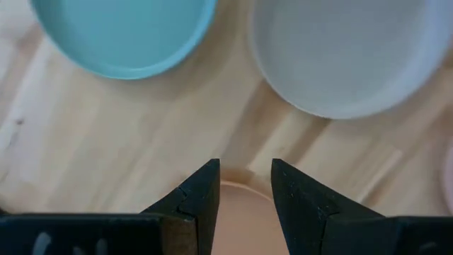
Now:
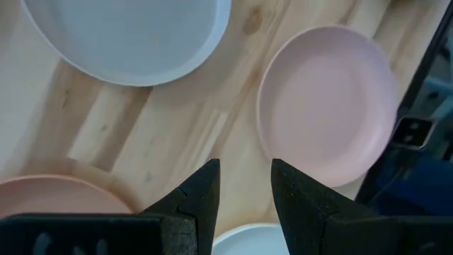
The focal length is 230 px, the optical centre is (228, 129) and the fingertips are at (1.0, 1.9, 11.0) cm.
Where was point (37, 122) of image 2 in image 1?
[230, 136]
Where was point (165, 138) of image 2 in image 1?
[333, 167]
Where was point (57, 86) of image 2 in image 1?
[251, 108]
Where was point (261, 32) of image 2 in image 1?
out of view
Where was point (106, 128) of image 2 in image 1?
[284, 149]
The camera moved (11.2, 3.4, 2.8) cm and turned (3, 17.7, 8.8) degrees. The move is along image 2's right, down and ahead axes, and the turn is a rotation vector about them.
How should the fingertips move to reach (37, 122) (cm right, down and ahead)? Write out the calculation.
In image 1: (230, 136)
Lens distortion: small
With the camera's turn undone = (230, 136) rotated by (-3, -17.7, -8.8) degrees = (159, 154)
Shift in x = 159 − 37 = 122 px
Pixels from centre = 159 − 228 = -69 px
Depth = (focal length × move right − pixels from centre × move ahead) / shift = (230 × 11.2 − (-69) × 2.8) / 122 = (2576 − (-193.2)) / 122 = 2769.2 / 122 = 22.7 cm
Right of the camera = (x − centre x) × depth / focal length = (37 − 228) × 22.7 / 230 = -18.9 cm
Down from the camera = (y − centre y) × depth / focal length = (122 − 129) × 22.7 / 230 = -0.7 cm
From the fingertips = (right, down, depth) − fingertips = (-18.9, -0.7, 22.7) − (1.0, 1.9, 11.0) = (-19.9, -2.6, 11.7) cm
Would closing now pinch that exact spot? no
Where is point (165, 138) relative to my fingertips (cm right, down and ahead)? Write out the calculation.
In image 1: (333, 167)
Lens distortion: small
With the camera's turn undone = (333, 167) rotated by (-3, -17.7, -8.8) degrees = (261, 166)
Shift in x = 261 − 165 = 96 px
Pixels from centre = 261 − 228 = 33 px
Depth = (focal length × move right − pixels from centre × move ahead) / shift = (230 × 11.2 − 33 × 2.8) / 96 = (2576 − 92.4) / 96 = 2483.6 / 96 = 25.9 cm
Right of the camera = (x − centre x) × depth / focal length = (165 − 228) × 25.9 / 230 = -7.1 cm
Down from the camera = (y − centre y) × depth / focal length = (138 − 129) × 25.9 / 230 = 1.0 cm
From the fingertips = (right, down, depth) − fingertips = (-7.1, 1.0, 25.9) − (1.0, 1.9, 11.0) = (-8.1, -0.9, 14.9) cm
Would closing now pinch that exact spot? no
